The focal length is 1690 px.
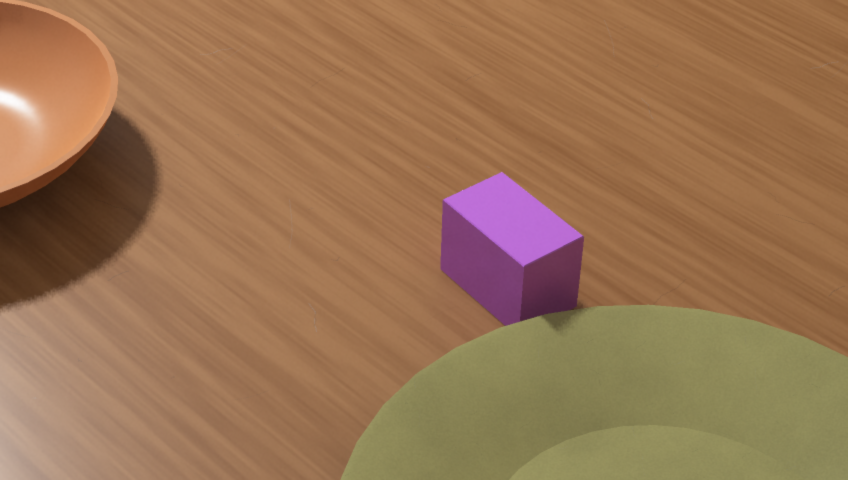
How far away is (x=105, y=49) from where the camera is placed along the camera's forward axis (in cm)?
71.3

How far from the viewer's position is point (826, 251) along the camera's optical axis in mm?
672

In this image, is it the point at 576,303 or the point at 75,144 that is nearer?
the point at 576,303

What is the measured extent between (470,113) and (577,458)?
8.17 inches

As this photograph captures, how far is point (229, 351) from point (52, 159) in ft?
0.43

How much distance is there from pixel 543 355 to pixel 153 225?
17.4cm

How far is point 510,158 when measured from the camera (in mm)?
714

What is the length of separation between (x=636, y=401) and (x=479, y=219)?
0.294 ft

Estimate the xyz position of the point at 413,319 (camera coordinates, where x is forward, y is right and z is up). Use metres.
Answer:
(0.637, -0.004, -0.030)

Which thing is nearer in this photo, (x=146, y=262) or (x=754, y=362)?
(x=754, y=362)

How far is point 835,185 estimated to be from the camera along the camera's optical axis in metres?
0.70

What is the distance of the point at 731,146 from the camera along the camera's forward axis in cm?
72.4

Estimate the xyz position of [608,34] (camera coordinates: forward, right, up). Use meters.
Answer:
(0.788, 0.086, 0.096)

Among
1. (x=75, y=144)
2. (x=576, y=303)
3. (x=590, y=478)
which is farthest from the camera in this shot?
(x=75, y=144)

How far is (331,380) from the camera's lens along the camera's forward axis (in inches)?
24.09

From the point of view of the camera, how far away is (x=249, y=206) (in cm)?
68.6

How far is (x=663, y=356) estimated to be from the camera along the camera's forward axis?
60.6cm

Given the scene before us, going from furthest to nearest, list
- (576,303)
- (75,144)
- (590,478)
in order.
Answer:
(75,144) > (576,303) > (590,478)

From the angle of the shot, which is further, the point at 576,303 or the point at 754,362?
the point at 576,303

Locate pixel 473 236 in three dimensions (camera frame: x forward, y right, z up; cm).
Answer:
(62.8, 1.8, 0.1)

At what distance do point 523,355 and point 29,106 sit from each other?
259mm

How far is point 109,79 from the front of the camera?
69.9 centimetres

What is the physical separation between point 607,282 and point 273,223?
0.14 metres
